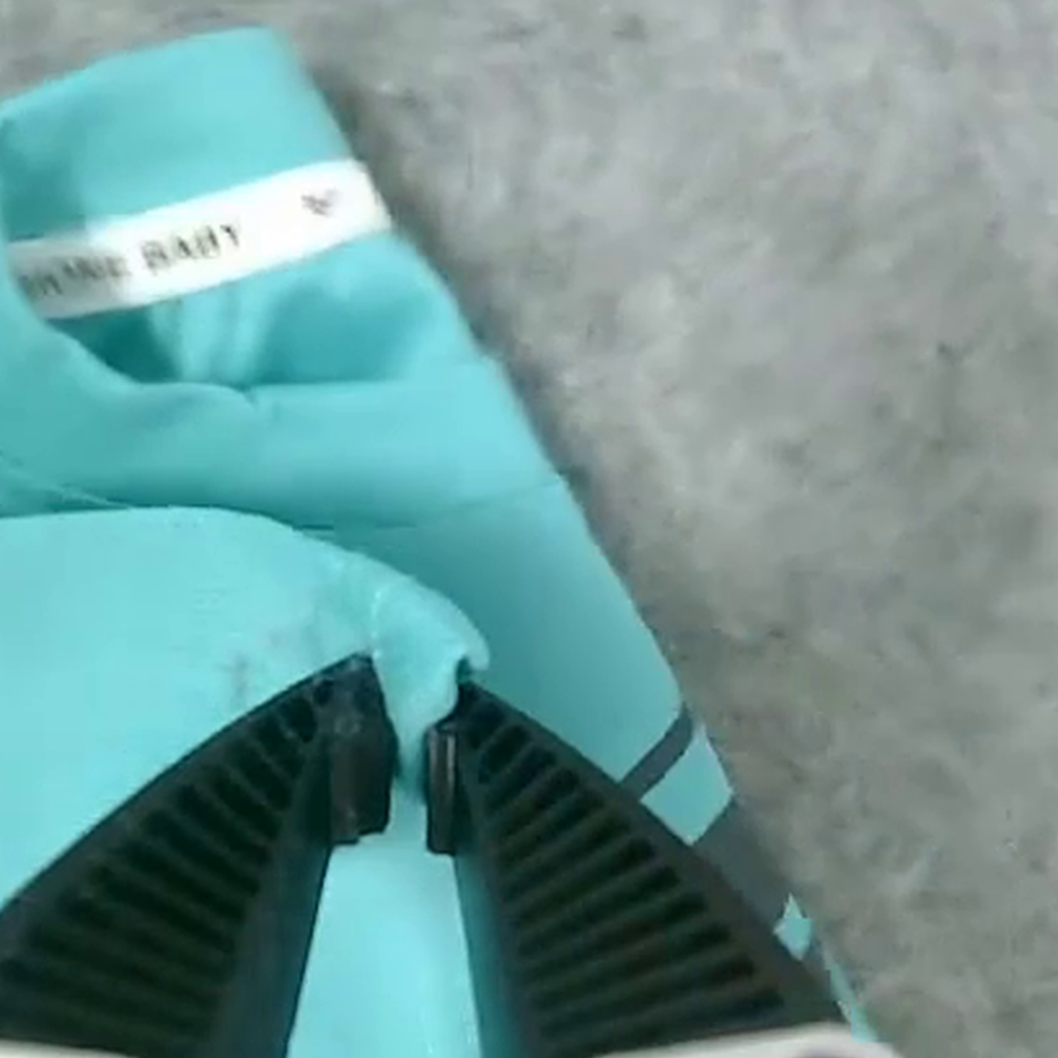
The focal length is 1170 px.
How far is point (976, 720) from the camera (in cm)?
20.0
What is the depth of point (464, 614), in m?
0.156
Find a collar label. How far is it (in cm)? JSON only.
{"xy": [187, 236], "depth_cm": 15.6}
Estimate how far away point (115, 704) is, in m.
0.153
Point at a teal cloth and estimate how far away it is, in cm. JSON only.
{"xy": [99, 635], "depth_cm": 15.4}
